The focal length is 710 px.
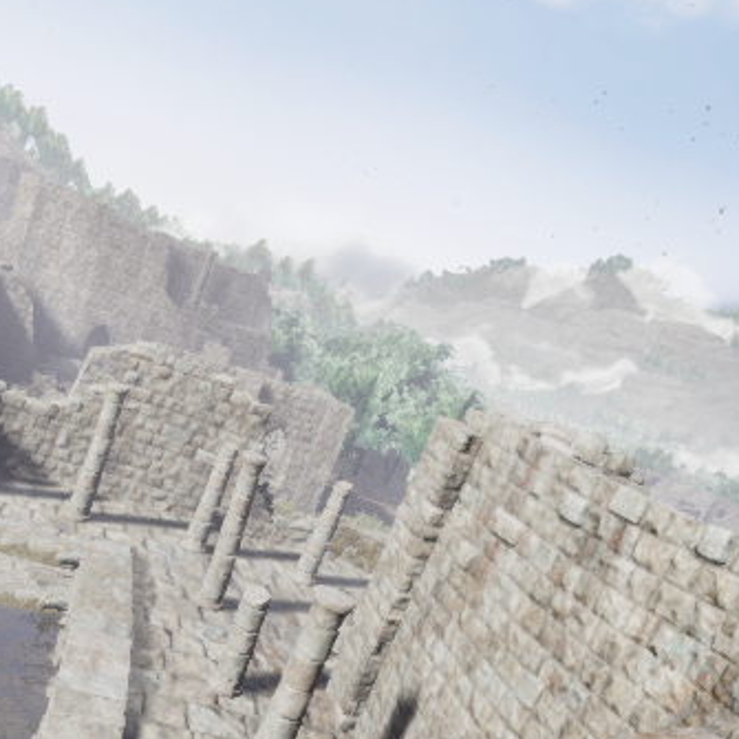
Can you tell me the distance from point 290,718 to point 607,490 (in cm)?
546

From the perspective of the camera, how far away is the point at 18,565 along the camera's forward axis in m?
14.9

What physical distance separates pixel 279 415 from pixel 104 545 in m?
18.7

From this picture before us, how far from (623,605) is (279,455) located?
32.1 meters

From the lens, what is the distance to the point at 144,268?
5060 centimetres

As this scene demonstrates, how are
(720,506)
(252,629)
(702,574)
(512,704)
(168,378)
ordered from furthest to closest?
(720,506) > (168,378) > (252,629) > (512,704) > (702,574)

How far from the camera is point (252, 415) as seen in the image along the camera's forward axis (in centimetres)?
2214

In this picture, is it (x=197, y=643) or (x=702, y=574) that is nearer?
(x=702, y=574)

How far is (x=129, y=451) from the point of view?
21.1 meters

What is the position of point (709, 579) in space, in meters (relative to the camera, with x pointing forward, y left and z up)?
(8.35, -3.66, -2.38)

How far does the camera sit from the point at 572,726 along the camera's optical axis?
29.5ft

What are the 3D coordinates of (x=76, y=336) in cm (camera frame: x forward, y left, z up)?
(4952, 2143, 242)

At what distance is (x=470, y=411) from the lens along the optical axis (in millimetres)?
13931

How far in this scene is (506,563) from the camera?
37.4ft

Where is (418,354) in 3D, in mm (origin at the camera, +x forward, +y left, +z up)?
(59083, -3419, 824)

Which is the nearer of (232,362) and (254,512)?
(254,512)

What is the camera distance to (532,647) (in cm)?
1016

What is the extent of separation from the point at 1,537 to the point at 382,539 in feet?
43.4

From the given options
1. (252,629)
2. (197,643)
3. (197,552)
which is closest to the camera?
(252,629)

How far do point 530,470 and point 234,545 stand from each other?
7.61m

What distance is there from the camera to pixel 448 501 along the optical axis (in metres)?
13.2

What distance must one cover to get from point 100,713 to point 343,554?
14.2 m

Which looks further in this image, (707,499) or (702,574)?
(707,499)
